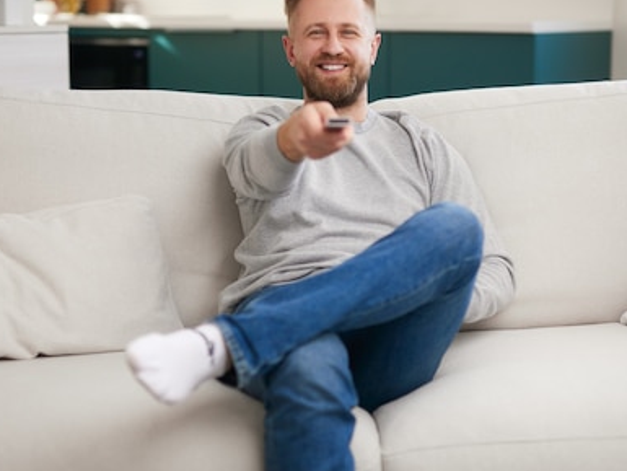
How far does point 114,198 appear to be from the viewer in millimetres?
2373

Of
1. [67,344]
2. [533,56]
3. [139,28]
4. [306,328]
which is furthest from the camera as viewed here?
[139,28]

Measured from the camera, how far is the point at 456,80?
187 inches

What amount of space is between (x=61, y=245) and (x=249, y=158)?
1.25ft

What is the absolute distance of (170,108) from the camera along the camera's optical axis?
2.49 meters

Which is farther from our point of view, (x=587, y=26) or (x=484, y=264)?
(x=587, y=26)

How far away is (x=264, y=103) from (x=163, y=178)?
0.27 m

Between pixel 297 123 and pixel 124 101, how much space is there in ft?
2.00

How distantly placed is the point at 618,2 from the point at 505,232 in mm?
2829

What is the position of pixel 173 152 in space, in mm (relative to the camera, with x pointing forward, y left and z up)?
(2442, 270, 160)

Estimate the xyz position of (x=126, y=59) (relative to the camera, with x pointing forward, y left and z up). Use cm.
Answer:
(588, 87, 82)

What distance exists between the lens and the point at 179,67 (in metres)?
5.67

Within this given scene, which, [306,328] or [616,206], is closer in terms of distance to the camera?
[306,328]

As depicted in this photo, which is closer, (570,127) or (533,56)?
(570,127)

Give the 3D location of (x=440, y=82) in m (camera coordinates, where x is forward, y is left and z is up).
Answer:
(4.79, -0.48, 0.58)

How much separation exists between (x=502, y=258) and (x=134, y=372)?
85 cm

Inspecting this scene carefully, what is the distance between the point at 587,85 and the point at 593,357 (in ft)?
2.16

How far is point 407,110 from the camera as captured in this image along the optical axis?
2568 mm

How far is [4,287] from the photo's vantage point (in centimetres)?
219

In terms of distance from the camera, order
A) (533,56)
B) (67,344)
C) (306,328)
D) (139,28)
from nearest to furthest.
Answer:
(306,328) → (67,344) → (533,56) → (139,28)

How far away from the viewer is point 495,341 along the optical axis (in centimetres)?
236

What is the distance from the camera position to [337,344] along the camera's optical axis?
192 cm

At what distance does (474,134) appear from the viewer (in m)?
2.53
